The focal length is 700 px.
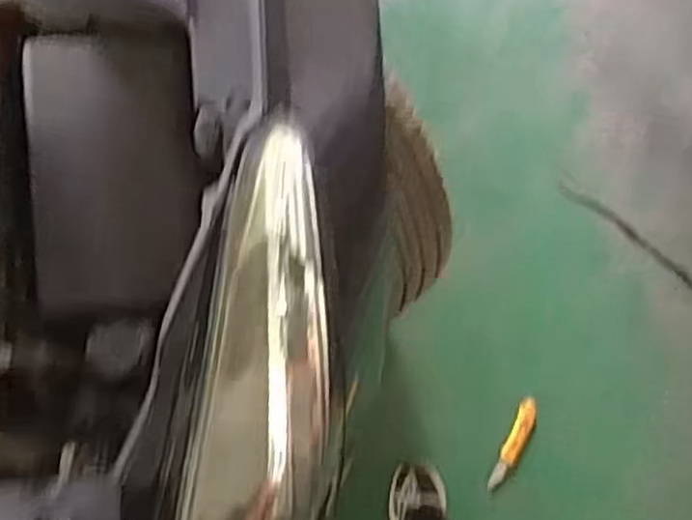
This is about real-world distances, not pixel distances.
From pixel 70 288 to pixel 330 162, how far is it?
1.095 ft

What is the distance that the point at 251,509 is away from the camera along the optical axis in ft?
1.968

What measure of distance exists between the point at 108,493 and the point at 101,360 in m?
0.117

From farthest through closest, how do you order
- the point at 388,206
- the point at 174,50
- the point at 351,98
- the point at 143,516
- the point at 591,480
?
the point at 591,480, the point at 388,206, the point at 351,98, the point at 174,50, the point at 143,516

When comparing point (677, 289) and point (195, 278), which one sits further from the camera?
point (677, 289)

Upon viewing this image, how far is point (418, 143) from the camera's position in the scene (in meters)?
1.002

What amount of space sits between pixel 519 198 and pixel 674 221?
0.392 metres

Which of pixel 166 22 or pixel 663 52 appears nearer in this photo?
pixel 166 22

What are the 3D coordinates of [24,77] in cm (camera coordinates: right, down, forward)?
(-30.1, -17.0, 66.0)

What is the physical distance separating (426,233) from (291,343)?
19.70 inches

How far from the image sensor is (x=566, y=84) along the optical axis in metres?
1.704

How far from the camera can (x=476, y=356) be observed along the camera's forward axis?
147.6 centimetres

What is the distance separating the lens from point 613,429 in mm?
1451

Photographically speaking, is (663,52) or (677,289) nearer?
(677,289)

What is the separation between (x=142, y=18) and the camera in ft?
2.198

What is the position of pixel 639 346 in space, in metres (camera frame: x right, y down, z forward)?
(0.611, 0.180, 1.466)

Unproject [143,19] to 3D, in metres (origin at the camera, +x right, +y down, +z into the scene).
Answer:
(-0.193, -0.228, 0.670)

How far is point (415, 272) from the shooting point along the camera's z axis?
1125mm

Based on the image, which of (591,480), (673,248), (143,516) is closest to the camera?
(143,516)

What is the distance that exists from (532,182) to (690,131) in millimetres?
405

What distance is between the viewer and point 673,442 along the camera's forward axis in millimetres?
1453

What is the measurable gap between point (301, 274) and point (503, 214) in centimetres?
95.1

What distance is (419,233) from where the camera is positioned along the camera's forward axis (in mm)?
1077
